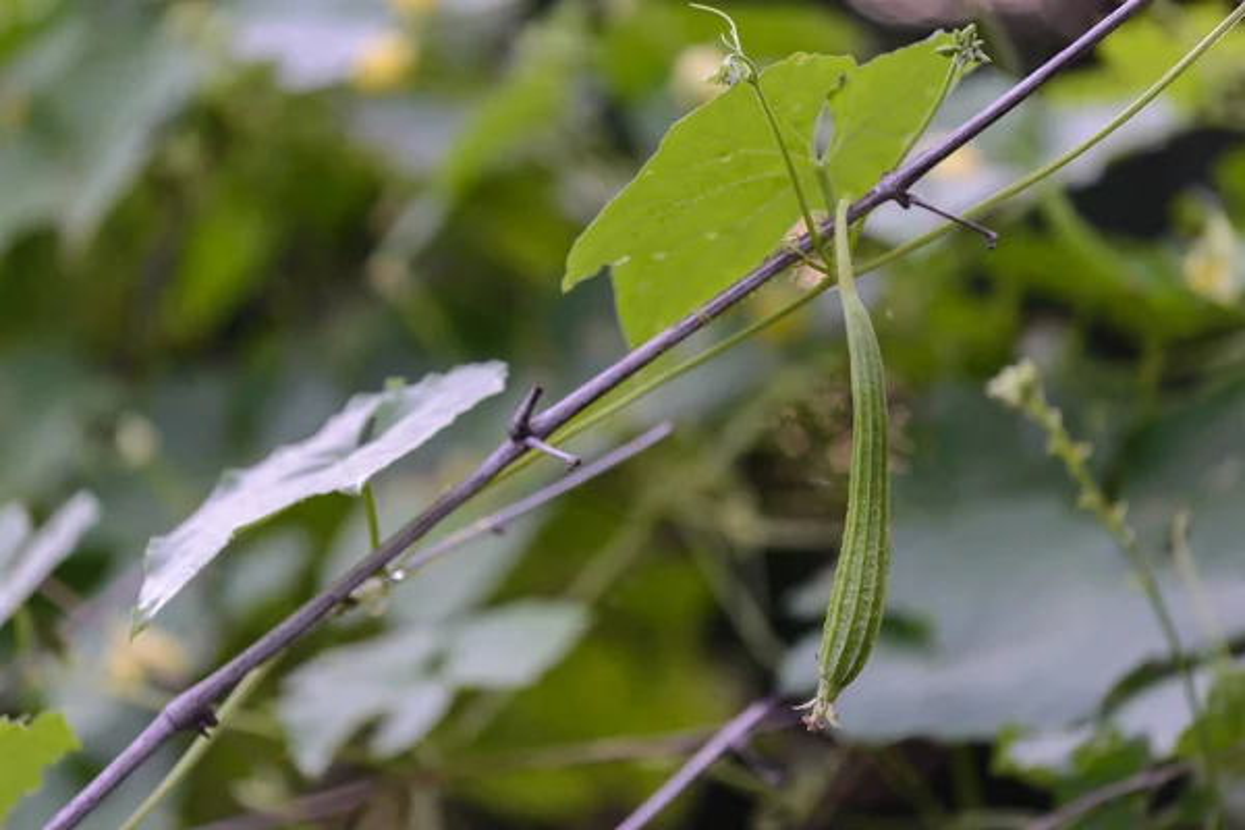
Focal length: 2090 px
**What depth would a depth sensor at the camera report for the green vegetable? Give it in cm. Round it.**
Roughly 62 cm.

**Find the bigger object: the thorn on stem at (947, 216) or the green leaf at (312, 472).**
That's the green leaf.

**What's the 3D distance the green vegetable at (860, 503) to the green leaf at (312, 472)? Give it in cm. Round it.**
Just about 24 cm.

